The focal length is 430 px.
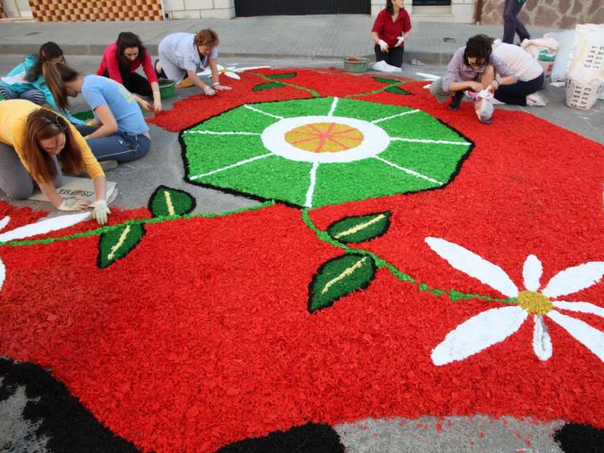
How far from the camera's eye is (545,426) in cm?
159

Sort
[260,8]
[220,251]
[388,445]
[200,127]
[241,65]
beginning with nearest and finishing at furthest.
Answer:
[388,445]
[220,251]
[200,127]
[241,65]
[260,8]

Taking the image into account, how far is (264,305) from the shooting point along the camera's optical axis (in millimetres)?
2133

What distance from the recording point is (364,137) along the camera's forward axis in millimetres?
3984

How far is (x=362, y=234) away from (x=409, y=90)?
3.41 m

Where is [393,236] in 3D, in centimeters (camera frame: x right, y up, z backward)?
(56, -6, -259)

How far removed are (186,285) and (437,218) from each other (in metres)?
1.60

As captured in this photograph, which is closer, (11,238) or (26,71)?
(11,238)

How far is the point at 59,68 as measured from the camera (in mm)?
3371

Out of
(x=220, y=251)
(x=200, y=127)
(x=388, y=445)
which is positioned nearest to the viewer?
(x=388, y=445)

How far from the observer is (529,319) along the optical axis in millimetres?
2016

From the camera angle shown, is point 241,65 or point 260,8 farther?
point 260,8

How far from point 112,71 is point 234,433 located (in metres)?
4.38

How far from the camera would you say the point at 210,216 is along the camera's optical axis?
2.87 metres

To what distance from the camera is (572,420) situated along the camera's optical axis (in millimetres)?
1600

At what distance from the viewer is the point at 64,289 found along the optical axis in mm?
2285

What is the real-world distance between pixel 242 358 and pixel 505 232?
1783 mm

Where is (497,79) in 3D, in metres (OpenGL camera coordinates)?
(2.08, 1.56, -4.50)

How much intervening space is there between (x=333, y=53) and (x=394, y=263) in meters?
5.69

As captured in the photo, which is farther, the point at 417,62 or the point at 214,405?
the point at 417,62

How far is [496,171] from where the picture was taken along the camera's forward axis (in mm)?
3344

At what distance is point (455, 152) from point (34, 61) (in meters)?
3.92

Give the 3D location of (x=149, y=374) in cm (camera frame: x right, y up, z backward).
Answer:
(-64, -62, -182)
